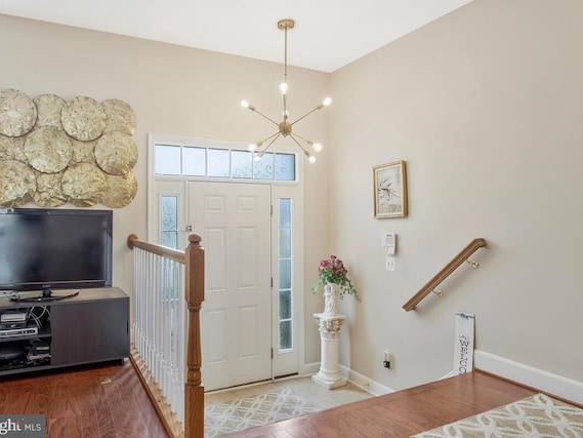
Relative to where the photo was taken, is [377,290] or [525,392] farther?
[377,290]

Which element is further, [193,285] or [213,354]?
[213,354]

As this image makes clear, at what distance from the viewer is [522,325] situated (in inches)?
107

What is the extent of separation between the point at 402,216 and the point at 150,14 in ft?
8.28

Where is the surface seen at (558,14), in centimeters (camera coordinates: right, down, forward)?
(156, -119, 254)

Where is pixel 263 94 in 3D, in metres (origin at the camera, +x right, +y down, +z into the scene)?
(-0.27, -1.21, 4.34)

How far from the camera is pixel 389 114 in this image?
385cm

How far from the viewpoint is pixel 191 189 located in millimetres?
3998

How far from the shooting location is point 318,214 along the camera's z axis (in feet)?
15.2

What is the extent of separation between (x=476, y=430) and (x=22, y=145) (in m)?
3.53

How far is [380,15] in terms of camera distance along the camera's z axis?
3355mm

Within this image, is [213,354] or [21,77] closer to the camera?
[21,77]

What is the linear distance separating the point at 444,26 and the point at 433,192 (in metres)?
1.26

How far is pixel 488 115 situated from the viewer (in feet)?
9.71

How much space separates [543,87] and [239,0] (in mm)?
2088

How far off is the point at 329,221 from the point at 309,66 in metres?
1.60

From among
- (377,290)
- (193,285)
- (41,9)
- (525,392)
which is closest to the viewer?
(193,285)

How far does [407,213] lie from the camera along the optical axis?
3.63m

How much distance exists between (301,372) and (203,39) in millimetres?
3277

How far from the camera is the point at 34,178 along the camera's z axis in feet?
11.0

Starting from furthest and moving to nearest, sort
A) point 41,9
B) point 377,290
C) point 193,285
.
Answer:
point 377,290, point 41,9, point 193,285

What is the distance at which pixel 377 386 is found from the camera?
12.9ft

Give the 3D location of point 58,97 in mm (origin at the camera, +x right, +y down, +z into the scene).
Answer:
(-1802, -937, 3475)
